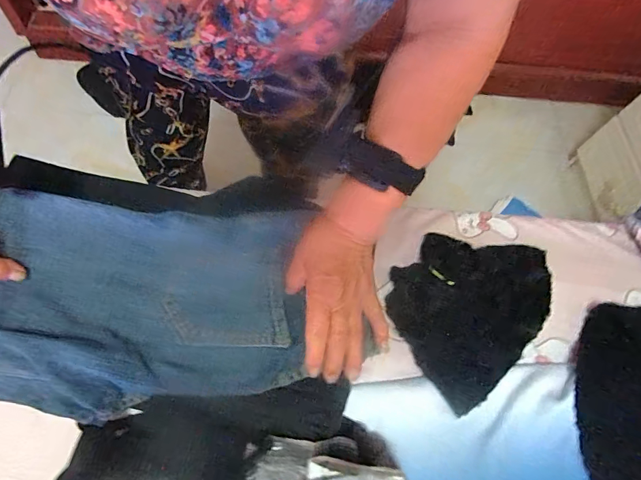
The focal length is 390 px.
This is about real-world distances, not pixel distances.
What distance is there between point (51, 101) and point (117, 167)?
25.1 centimetres

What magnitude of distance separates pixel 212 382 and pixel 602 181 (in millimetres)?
1184

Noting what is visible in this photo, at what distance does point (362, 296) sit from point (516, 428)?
23.3cm

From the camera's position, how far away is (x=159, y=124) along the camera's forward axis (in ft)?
1.86

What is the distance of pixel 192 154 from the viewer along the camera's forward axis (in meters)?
0.66

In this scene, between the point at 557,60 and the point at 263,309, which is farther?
the point at 557,60

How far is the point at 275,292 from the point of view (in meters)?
0.44

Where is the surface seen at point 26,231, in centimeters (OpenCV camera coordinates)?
(-31.2, -0.9, 38.7)

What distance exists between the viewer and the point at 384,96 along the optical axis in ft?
1.16

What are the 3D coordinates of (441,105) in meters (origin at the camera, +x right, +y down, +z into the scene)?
(0.099, -0.114, 0.337)

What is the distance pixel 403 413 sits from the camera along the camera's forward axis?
45.5 centimetres

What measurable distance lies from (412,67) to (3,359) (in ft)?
1.51

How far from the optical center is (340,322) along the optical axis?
0.37 meters

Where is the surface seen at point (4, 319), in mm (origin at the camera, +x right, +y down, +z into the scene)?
(-312, 78, 357)

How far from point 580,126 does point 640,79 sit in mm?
178

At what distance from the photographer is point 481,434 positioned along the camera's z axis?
44.3 cm

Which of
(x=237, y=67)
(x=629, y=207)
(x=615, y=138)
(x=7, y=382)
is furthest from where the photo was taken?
(x=615, y=138)

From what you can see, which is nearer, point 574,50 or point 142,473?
point 142,473

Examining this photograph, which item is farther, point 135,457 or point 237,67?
point 237,67

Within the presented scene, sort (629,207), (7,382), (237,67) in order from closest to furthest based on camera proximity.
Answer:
(7,382) < (237,67) < (629,207)

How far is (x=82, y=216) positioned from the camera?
41.1 cm

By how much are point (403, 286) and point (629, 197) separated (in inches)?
33.65

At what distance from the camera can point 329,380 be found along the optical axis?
0.38 m
